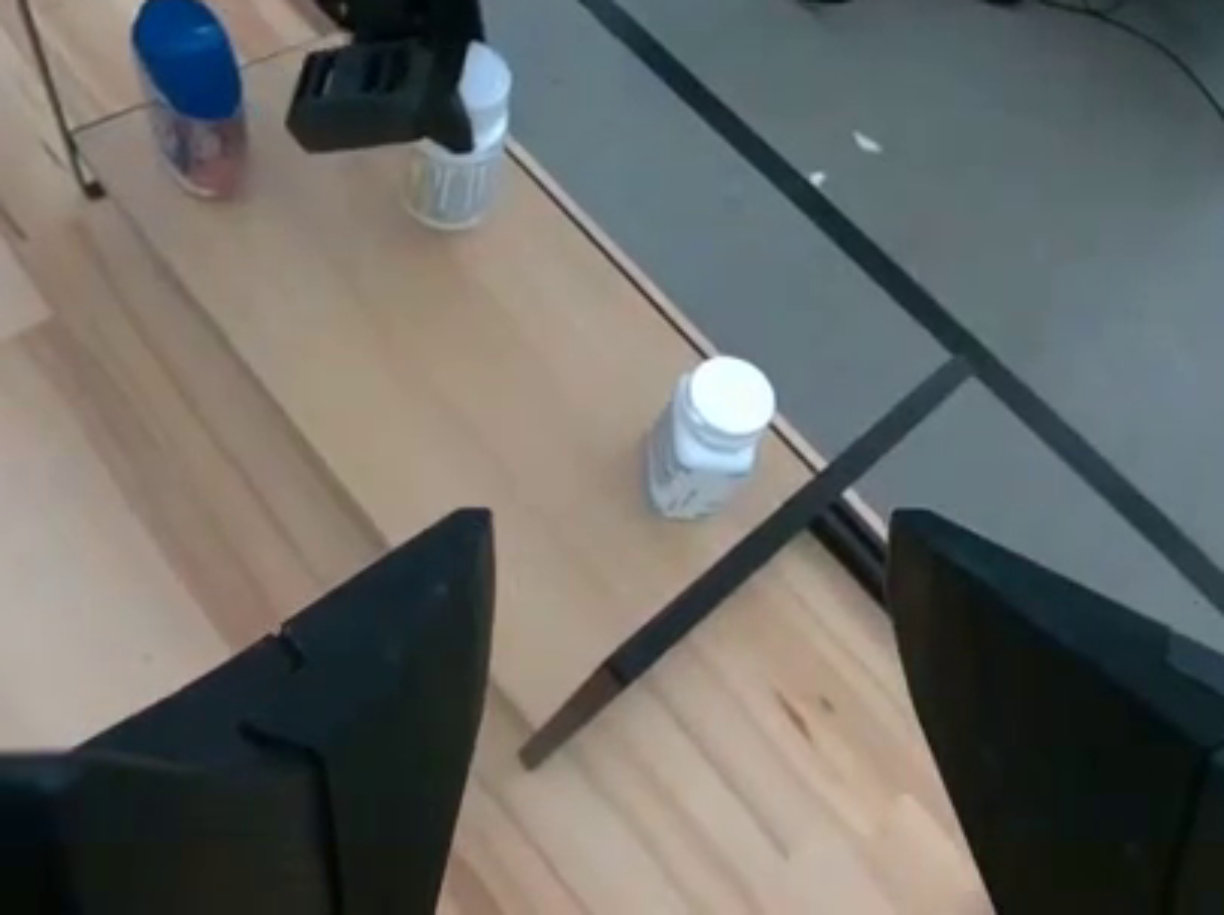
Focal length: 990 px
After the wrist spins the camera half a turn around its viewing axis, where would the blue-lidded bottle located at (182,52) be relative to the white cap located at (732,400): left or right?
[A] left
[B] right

[B] right

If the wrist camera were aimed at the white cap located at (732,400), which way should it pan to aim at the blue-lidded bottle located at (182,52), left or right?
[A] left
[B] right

[A] left

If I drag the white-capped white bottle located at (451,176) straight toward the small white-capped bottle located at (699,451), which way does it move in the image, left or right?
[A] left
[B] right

[B] right

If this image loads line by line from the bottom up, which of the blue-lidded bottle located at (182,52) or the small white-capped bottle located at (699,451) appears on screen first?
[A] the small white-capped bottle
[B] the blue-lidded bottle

[A] the small white-capped bottle

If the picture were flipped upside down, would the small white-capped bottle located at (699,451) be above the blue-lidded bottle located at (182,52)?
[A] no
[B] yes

[B] yes

